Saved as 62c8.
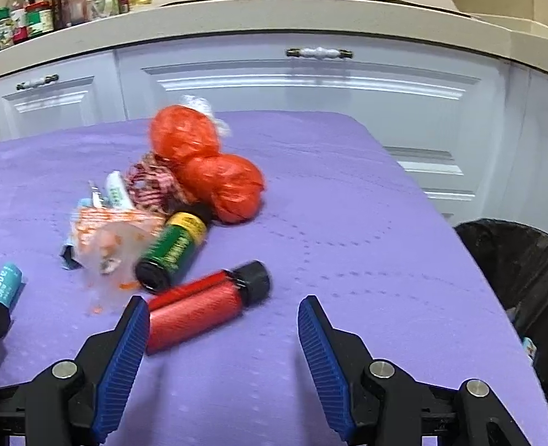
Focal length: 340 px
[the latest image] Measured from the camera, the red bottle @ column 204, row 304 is 6 inches away.
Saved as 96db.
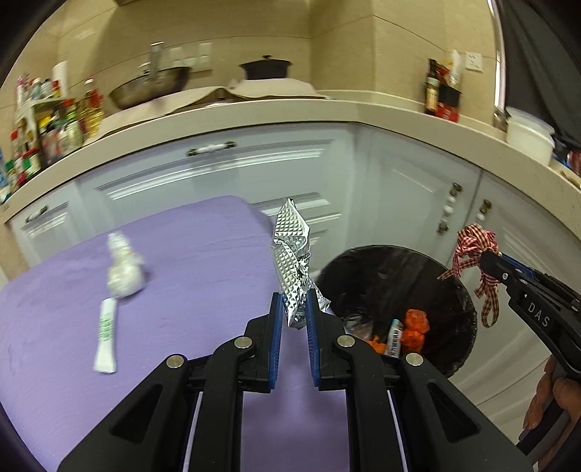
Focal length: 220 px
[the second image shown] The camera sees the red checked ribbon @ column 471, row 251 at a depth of 6 inches.
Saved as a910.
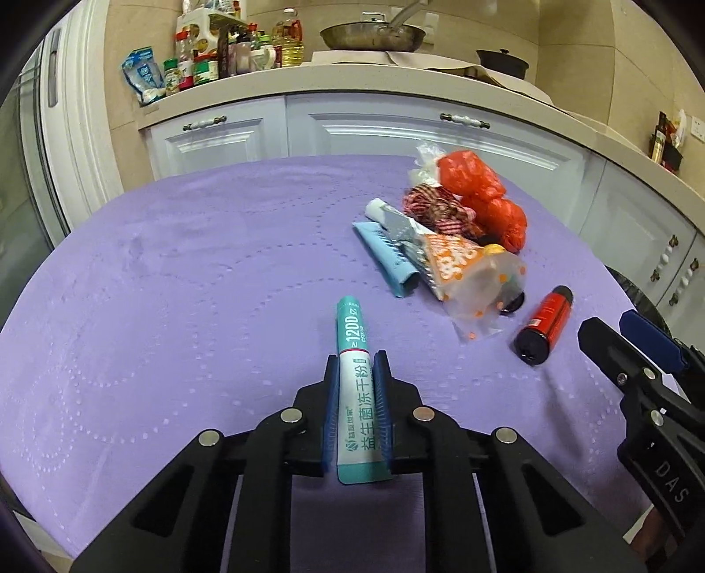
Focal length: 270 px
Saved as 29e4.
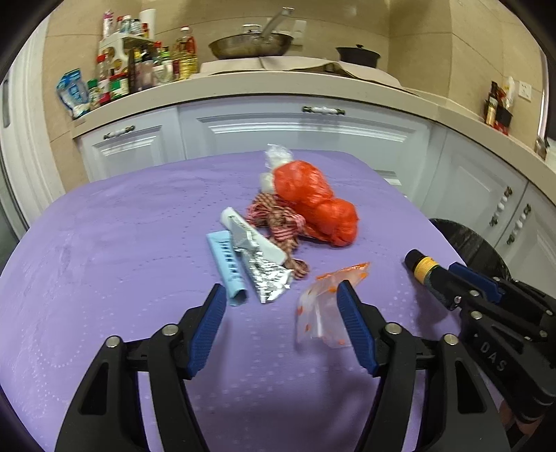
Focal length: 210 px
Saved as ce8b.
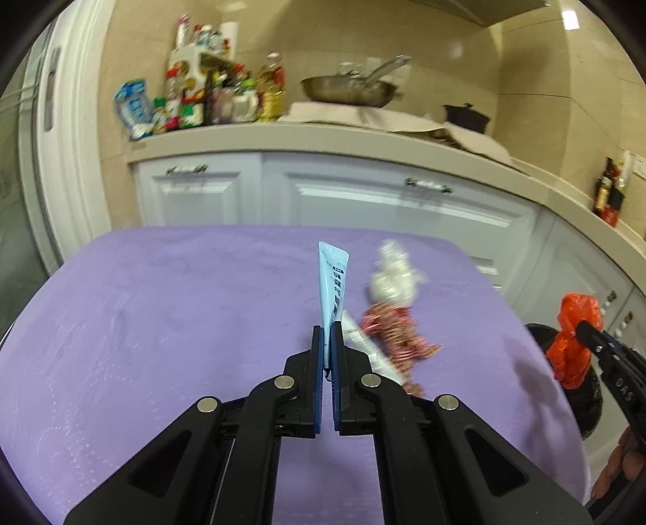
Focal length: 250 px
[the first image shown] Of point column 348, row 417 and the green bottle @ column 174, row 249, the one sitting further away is the green bottle @ column 174, row 249.
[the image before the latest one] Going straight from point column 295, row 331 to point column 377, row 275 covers 4 inches.
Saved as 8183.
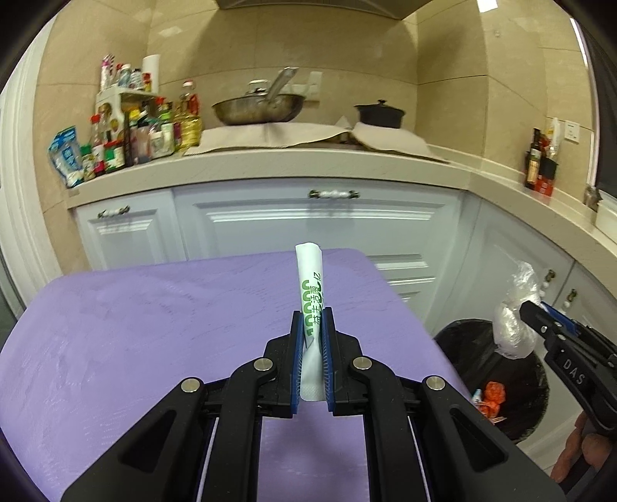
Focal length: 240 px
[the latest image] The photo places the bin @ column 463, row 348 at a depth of 16 inches.
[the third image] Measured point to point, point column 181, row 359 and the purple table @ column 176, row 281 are 3 inches apart.
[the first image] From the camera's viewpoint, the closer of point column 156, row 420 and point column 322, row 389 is point column 322, row 389.
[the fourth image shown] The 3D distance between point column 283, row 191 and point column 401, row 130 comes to 24 inches.
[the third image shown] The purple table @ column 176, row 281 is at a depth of 7 inches.
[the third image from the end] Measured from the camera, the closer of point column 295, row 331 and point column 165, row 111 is point column 295, row 331.
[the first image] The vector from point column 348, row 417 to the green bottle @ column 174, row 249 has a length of 5 inches.
